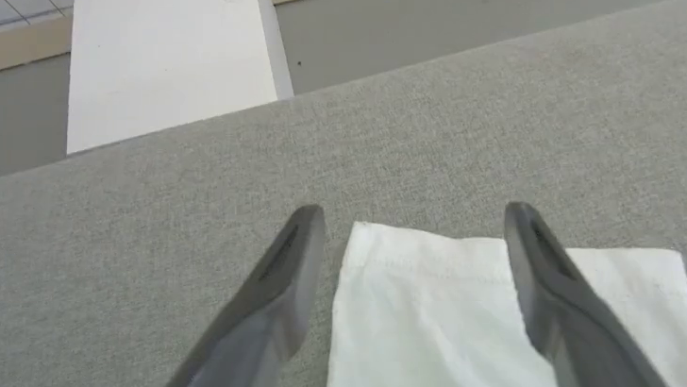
Find the distance between the white box at column 172, row 34 and the camera. Reply in plain English.
It's roughly 55.1 cm from the lens.
Between pixel column 592, row 333 and pixel column 358, row 148, which is at greater depth? Reply in plain English.
Looks like pixel column 358, row 148.
Estimate depth: pixel column 210, row 174. Reply in plain English.
Depth: 21.9 cm.
